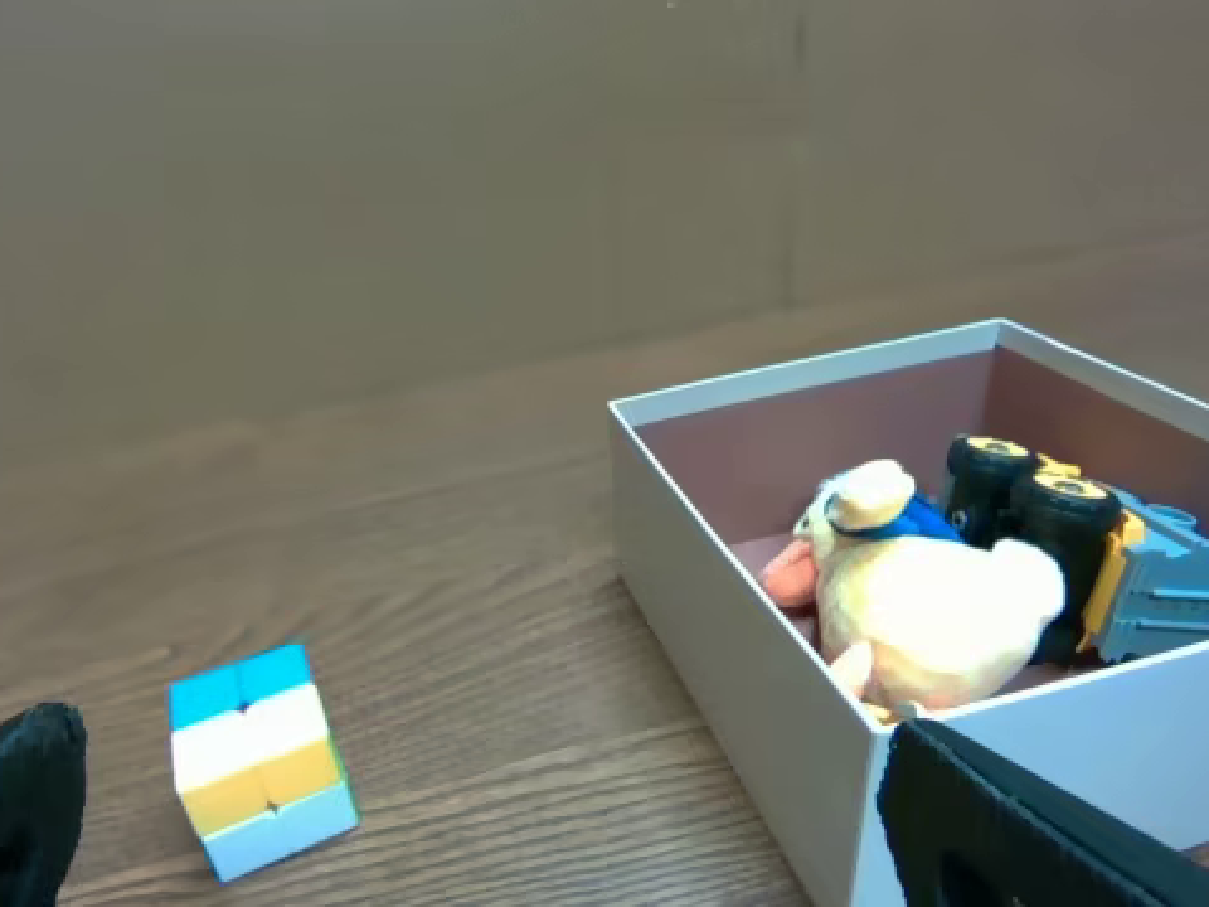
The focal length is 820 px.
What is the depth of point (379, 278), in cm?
58.2
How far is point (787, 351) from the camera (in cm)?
58.6
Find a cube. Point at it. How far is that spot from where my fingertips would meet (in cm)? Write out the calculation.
Where the fingertips would meet: at (482, 746), depth ≈ 9.5 cm
Cube: at (260, 777), depth ≈ 25.9 cm
Ahead = object depth - fingertip depth = 25.9 - 9.5 = 16.4 cm
Right of the fingertips ≈ -7.2 cm
Down from the fingertips ≈ 6.8 cm
Straight-line distance = √(ahead² + right² + down²) = √(16.4² + (-7.2)² + 6.8²) = 19.2 cm
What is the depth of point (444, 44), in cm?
52.1
